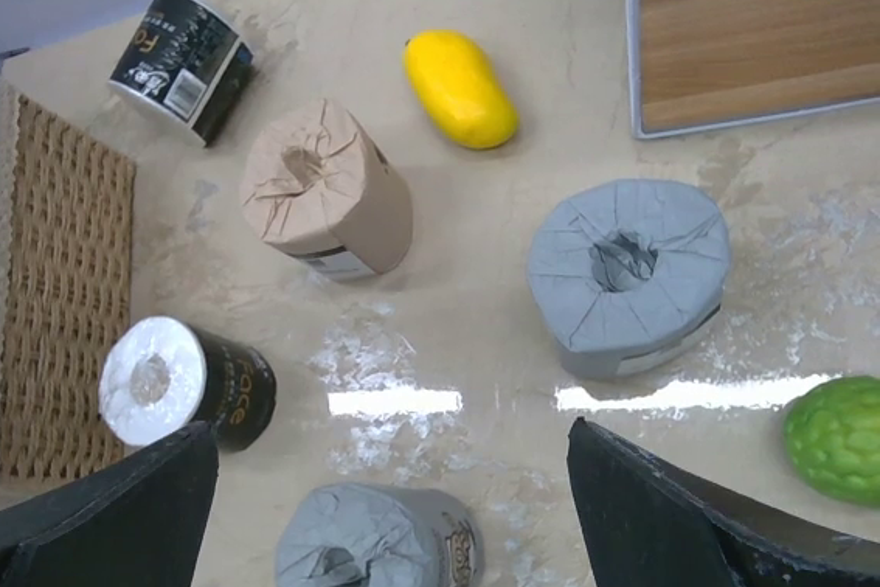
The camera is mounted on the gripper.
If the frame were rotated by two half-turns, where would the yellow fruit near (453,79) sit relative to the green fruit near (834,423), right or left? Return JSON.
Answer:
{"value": "left"}
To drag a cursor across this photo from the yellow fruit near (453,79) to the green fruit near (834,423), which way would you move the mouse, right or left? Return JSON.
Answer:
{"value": "right"}
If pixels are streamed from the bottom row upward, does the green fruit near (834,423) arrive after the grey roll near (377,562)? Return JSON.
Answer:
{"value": "yes"}
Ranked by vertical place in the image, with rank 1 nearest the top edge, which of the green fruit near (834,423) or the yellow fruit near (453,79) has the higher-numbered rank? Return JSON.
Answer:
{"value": "the green fruit"}
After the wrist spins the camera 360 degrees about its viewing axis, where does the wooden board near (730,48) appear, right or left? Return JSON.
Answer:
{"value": "right"}
